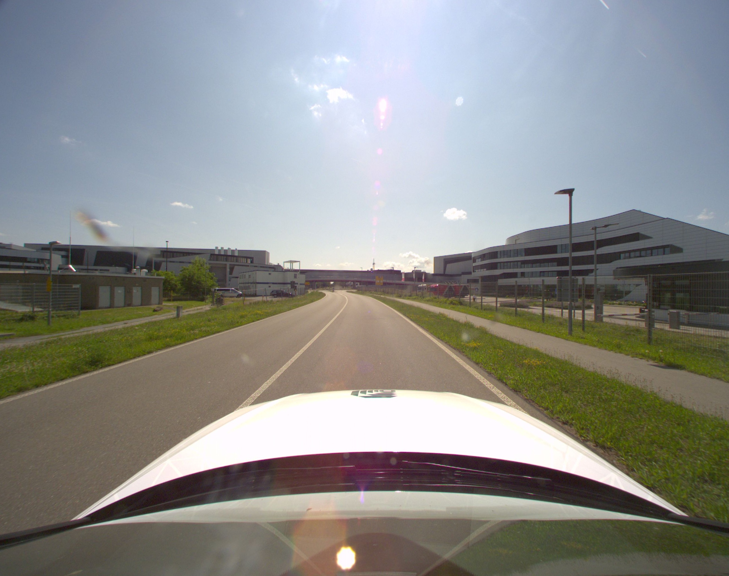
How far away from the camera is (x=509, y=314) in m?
16.5

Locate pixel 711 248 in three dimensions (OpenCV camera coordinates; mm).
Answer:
(65973, -7133, 52561)

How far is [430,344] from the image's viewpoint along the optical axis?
735 centimetres

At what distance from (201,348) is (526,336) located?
1002 centimetres

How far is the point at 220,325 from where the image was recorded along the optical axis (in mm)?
10713

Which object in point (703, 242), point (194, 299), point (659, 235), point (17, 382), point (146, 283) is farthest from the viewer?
point (659, 235)

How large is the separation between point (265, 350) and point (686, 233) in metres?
85.6

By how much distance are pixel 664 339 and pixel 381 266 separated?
63525 millimetres

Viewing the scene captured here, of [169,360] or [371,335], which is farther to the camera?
[371,335]

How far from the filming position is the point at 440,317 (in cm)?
1384

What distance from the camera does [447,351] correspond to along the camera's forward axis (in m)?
6.49

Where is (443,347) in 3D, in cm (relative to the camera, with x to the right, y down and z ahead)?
(187, 153, 690)

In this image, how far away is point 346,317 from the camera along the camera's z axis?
47.1 feet

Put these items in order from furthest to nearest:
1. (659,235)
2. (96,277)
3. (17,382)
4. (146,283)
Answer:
(659,235)
(146,283)
(96,277)
(17,382)

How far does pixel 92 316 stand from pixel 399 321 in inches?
995

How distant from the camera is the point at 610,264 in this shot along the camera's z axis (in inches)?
2900

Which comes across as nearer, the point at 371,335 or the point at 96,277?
the point at 371,335

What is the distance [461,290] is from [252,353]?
21765 millimetres

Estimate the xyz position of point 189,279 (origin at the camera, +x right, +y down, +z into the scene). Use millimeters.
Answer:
(-29630, -1109, 44946)

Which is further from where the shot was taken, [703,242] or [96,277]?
[703,242]

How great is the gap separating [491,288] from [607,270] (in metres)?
79.0

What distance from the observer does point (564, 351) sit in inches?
280

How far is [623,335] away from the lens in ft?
30.7
